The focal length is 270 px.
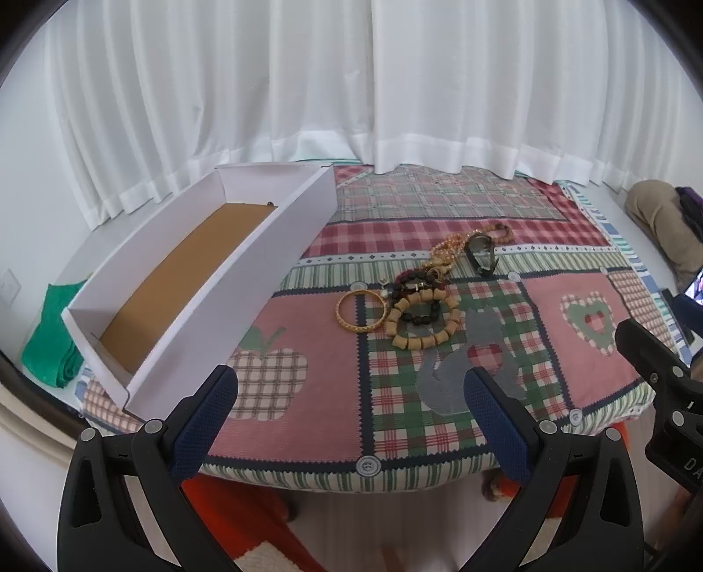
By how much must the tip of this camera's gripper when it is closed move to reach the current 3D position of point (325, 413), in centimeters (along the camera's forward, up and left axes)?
(12.4, -8.9, 2.3)

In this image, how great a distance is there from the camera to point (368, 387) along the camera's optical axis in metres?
0.273

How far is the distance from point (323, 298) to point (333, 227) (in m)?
0.167

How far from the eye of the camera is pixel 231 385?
0.098m

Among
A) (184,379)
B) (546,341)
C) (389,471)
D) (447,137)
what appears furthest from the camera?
(447,137)

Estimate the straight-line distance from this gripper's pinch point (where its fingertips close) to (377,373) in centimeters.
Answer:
16.6

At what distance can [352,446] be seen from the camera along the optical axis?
229 mm

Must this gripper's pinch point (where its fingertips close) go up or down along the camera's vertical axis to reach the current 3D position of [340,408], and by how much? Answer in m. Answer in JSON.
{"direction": "down", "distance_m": 0.084}

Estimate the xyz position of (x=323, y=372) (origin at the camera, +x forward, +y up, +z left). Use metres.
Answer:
(0.291, -0.089, 0.028)

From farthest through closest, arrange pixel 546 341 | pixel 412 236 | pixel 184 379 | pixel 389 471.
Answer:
1. pixel 412 236
2. pixel 546 341
3. pixel 184 379
4. pixel 389 471

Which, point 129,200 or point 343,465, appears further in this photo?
point 129,200

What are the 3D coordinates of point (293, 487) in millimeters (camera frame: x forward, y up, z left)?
(218, -198, 57)

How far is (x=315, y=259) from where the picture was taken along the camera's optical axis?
0.418 m

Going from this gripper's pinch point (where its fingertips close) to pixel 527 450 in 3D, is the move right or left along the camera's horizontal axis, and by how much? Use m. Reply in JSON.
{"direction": "right", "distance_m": 0.050}

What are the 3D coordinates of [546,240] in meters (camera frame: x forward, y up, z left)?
(0.416, 0.098, -0.382)

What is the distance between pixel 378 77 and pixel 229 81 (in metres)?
0.372

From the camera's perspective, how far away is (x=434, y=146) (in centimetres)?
58.6

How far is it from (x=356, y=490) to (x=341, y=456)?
41 mm

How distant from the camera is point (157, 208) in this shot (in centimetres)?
68.8

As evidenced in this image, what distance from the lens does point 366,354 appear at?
0.993 feet

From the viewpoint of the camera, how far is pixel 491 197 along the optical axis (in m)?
0.524

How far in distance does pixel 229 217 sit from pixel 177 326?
1.252 ft

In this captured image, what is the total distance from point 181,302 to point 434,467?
418 millimetres

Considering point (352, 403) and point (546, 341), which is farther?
point (546, 341)

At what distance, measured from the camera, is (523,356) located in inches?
10.83

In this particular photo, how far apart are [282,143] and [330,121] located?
0.143 m

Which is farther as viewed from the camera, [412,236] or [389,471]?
[412,236]
